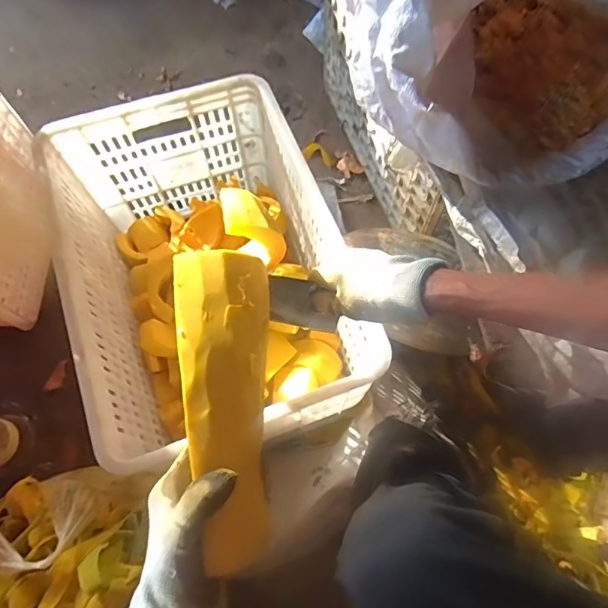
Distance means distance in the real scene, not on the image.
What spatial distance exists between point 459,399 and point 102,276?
618 millimetres

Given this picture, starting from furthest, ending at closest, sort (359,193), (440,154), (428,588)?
(359,193), (440,154), (428,588)

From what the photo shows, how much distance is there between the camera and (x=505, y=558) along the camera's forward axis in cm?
31.2

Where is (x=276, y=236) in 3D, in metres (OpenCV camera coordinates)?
(-0.024, -0.061, 0.419)

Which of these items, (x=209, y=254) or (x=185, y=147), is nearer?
(x=209, y=254)

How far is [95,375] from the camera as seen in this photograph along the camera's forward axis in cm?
56.6

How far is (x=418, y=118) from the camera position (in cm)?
45.3

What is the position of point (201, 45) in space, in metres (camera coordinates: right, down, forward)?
(-0.231, -0.587, 1.051)

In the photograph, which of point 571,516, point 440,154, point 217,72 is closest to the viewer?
point 440,154

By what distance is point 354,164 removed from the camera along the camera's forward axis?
950 mm

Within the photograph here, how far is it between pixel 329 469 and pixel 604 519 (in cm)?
41.2

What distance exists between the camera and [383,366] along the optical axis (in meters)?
0.54

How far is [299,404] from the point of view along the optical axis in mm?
537

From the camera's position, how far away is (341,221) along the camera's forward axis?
0.91 meters

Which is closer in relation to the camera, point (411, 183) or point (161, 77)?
point (411, 183)

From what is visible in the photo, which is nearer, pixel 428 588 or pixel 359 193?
pixel 428 588

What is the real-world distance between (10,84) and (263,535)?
3.556 feet

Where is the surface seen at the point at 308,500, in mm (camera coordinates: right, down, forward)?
(7, 304, 712)

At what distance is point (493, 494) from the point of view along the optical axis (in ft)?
2.39

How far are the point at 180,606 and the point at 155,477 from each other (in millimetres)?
288

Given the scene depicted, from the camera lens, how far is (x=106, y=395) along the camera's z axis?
57.2 cm

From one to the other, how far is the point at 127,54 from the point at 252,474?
102.7 centimetres

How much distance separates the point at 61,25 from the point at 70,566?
1104mm
